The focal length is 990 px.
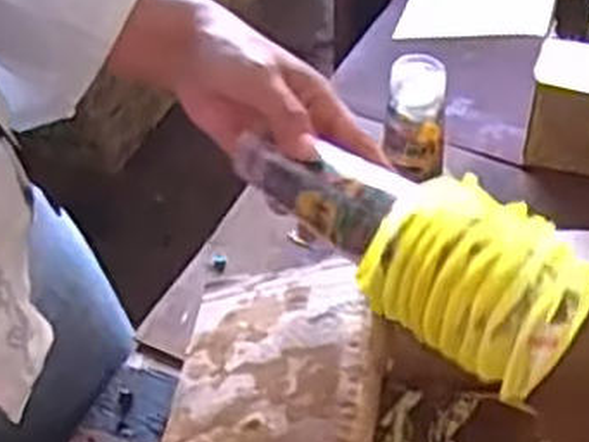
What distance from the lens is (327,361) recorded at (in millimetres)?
560

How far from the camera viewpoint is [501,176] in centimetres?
84.4

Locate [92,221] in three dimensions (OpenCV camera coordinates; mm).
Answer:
(-364, 2, 1770)

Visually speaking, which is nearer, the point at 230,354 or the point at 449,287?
the point at 449,287

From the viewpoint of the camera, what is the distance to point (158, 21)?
585 millimetres

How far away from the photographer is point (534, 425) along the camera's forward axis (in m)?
0.65

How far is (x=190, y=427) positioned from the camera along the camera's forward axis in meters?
0.57

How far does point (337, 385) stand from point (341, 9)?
685 millimetres

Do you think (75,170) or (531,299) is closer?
(531,299)

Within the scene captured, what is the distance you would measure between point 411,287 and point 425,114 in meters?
0.28

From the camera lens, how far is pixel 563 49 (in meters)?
0.74

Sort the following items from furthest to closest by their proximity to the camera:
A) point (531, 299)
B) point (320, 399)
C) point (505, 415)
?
point (505, 415), point (320, 399), point (531, 299)

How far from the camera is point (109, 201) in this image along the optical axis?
1777mm

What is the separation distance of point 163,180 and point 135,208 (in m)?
0.07

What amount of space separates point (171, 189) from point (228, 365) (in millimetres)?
1222

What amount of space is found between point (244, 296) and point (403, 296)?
17.5 centimetres

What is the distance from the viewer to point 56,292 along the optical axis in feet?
2.21

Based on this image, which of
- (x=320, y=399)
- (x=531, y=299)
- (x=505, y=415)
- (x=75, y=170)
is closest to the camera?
(x=531, y=299)

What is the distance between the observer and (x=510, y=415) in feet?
2.15

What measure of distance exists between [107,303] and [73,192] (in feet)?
3.44

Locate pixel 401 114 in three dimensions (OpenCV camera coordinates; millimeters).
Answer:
(79, -78, 726)

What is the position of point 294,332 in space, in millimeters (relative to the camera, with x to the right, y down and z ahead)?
(0, 66, 587)

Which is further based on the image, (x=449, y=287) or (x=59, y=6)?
(x=59, y=6)
